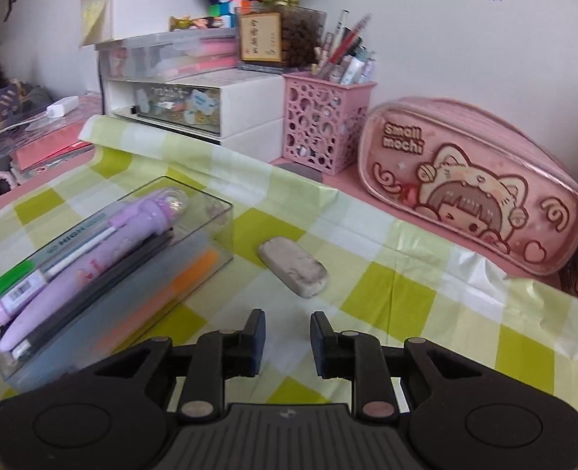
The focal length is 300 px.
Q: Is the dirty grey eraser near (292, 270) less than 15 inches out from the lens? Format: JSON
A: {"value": true}
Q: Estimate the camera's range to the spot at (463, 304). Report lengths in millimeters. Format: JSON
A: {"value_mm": 187}
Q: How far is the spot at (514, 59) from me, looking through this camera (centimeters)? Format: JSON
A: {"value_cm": 20.2}
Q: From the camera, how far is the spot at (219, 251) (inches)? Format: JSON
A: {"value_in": 7.6}
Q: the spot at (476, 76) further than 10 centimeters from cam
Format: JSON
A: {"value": true}
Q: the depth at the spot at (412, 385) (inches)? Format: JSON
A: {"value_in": 2.8}
